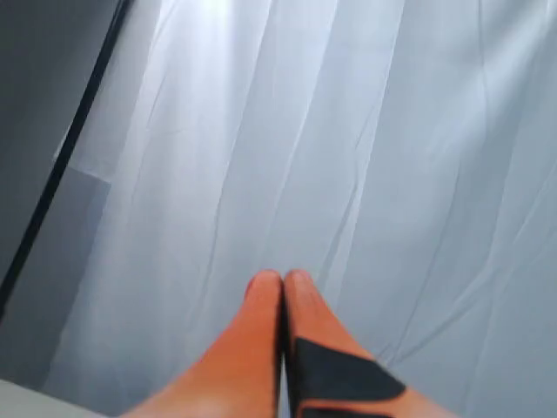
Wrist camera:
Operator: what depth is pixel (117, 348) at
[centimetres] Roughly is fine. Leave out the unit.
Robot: 73
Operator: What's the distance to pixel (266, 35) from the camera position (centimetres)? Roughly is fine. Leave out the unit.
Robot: 75
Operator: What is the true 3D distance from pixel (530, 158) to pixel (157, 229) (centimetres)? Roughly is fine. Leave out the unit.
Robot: 65
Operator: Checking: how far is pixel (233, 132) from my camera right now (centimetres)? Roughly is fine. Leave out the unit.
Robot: 75
